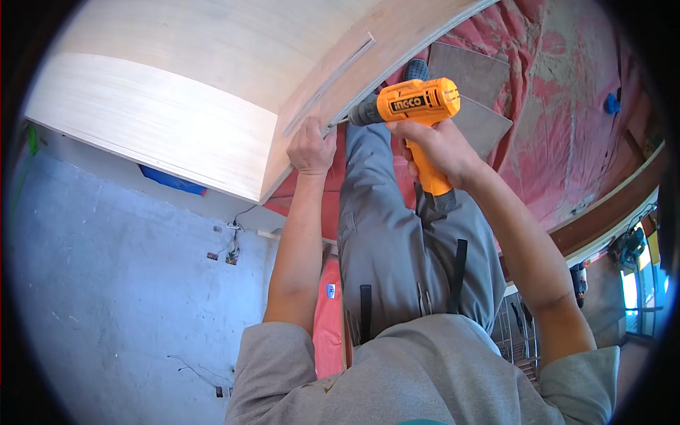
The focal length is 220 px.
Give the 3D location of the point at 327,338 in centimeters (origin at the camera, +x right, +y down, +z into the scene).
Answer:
(-13.5, 115.4, 189.0)

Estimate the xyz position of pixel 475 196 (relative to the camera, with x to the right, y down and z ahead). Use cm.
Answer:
(18.3, -3.2, 25.7)

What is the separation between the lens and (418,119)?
0.876 feet

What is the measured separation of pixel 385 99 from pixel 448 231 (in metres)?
0.347

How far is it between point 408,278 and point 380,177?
0.304 metres

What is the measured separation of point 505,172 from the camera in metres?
1.185

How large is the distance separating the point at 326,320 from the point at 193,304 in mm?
1266

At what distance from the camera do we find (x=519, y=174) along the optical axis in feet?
4.050

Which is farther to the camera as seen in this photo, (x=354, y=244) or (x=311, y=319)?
(x=354, y=244)

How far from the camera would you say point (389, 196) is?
22.21 inches

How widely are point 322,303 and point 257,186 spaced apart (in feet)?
5.443

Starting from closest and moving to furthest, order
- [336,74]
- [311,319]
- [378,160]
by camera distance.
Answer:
[311,319] < [336,74] < [378,160]

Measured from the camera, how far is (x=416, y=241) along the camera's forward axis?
48.6cm

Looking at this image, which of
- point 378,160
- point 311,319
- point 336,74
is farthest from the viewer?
point 378,160

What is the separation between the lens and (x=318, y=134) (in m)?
0.422

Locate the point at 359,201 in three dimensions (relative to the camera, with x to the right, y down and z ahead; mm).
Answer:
(48, -47, 573)

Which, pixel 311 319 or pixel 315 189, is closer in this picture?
pixel 311 319

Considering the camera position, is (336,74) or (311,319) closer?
(311,319)

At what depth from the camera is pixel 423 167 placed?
29.8 cm

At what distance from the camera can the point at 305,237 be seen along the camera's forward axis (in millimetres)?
415

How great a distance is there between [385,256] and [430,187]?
0.222 metres

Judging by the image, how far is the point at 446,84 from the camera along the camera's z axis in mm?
202

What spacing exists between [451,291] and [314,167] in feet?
1.333
